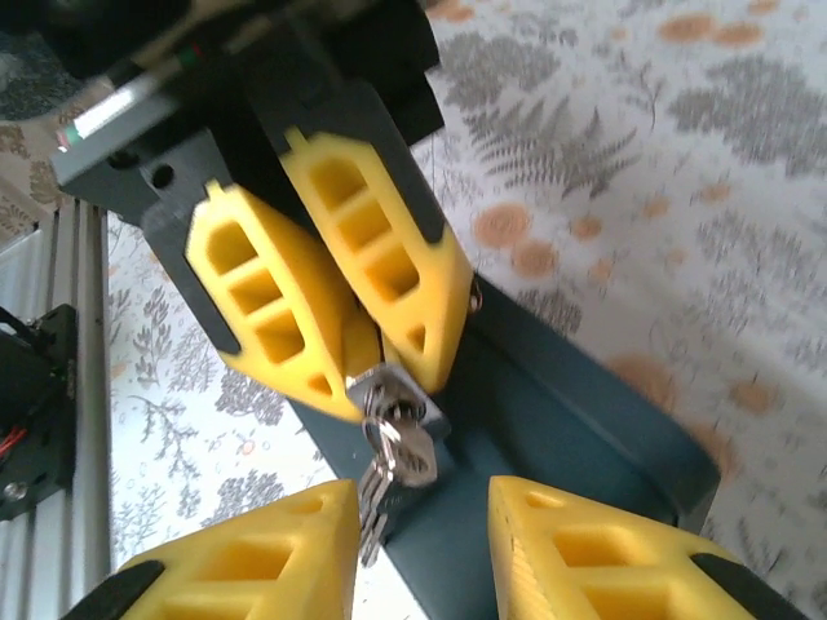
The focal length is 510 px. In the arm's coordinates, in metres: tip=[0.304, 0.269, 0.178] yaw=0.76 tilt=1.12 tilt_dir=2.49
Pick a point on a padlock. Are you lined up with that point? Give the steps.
Padlock: pixel (394, 385)
Where the gripper would land, going straight down: (468, 543)
Gap right in the image ≈ -0.008 m
Gap up in the image ≈ 0.028 m
Image right, in the arm's axes = (cos(yaw), sin(yaw)) = (cos(0.76), sin(0.76)) = (0.725, 0.689)
Image up, in the arm's axes = (-sin(yaw), cos(yaw)) = (-0.689, 0.725)
Move = gap right × image right + gap up × image up = -0.008 × (0.725, 0.689) + 0.028 × (-0.689, 0.725) = (-0.025, 0.015) m
Goal = tip + move = (0.304, 0.269) + (-0.025, 0.015) = (0.279, 0.284) m
Length of the move = √((-0.025)² + 0.015²) = 0.029 m
Lined up (within 0.02 m)? 0.029 ≥ 0.02, so no
